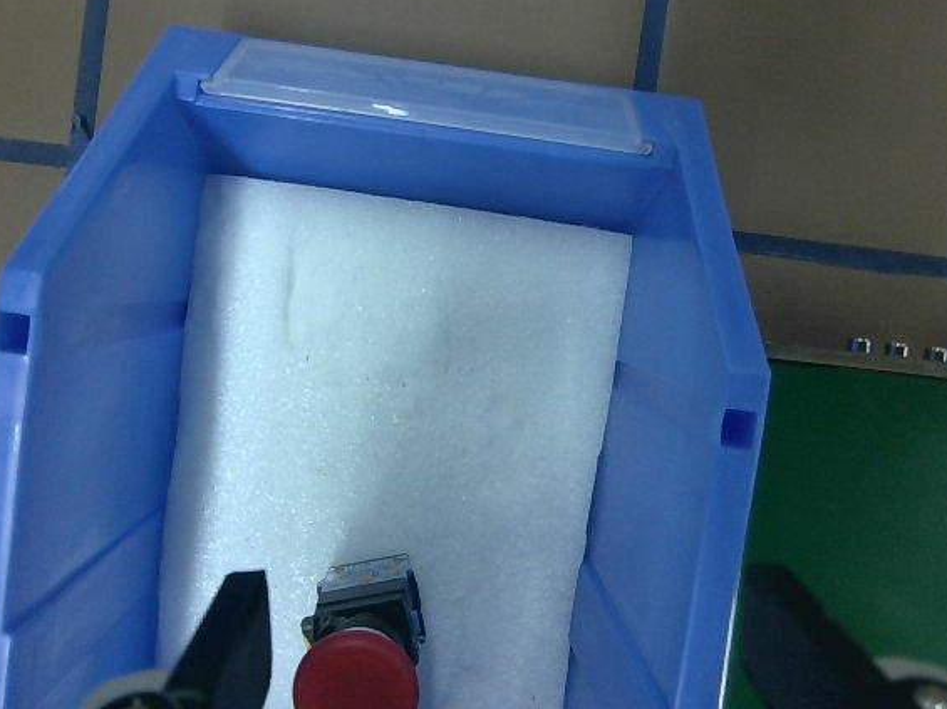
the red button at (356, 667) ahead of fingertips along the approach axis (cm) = 7.0
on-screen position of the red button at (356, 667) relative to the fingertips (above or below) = below
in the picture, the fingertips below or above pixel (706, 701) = above
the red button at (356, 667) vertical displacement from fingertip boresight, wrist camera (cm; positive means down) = +6.0
